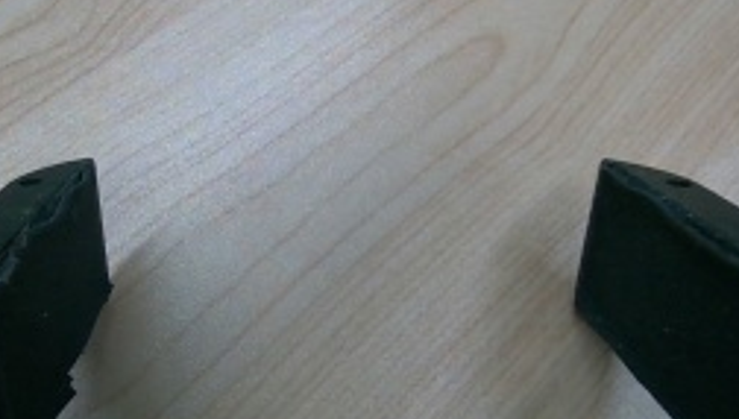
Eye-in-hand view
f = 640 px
* **the point at (239, 397) distance to camera:** 9.4 centimeters
* **the point at (385, 10) depth value:** 12.7 centimeters
* **the point at (453, 209) depth:** 11.1 centimeters
* **dist the point at (385, 10) to the point at (520, 121):** 3.4 centimeters
* **farther one between the point at (722, 86) and the point at (587, 250):** the point at (722, 86)
